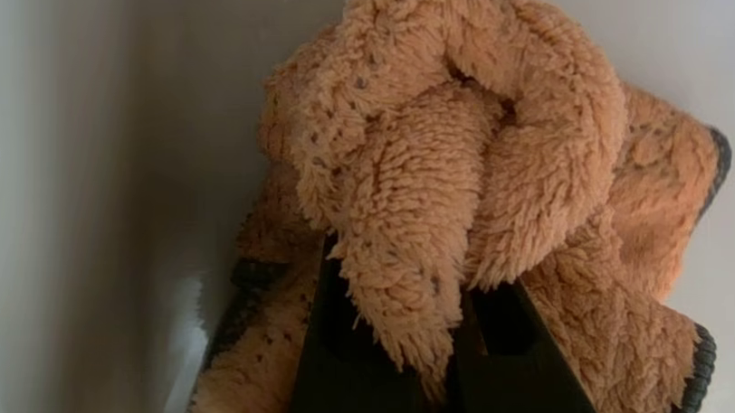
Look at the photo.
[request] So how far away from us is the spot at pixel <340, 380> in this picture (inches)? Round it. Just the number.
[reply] 3
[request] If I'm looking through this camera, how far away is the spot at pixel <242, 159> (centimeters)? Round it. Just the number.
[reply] 14
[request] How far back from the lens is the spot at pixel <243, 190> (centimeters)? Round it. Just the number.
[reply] 14
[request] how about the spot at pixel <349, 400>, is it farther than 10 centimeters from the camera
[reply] nope
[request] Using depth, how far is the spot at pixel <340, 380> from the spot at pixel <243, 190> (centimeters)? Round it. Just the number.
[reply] 8
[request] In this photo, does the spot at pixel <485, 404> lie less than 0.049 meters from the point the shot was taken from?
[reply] nope
